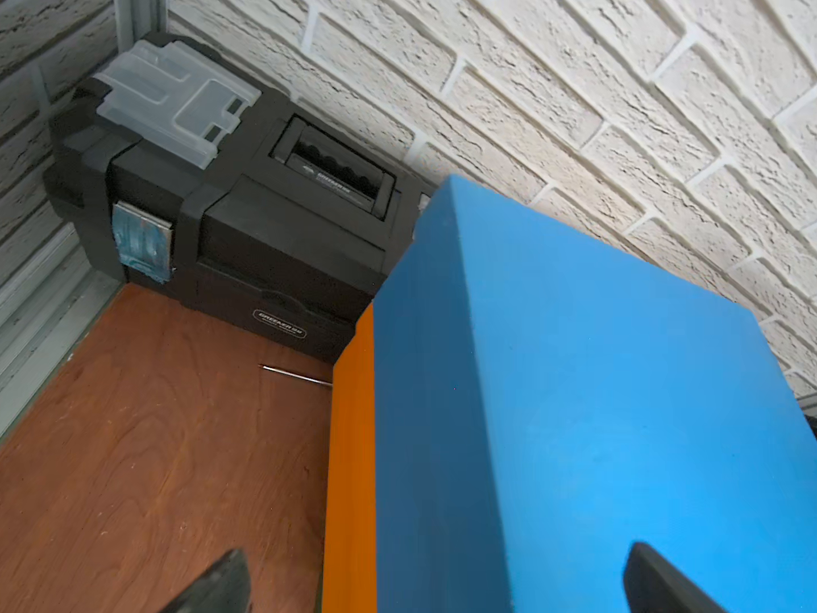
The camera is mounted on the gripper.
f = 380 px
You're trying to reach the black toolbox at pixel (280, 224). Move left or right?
Left.
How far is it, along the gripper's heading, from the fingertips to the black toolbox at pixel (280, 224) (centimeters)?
30.0 centimeters.
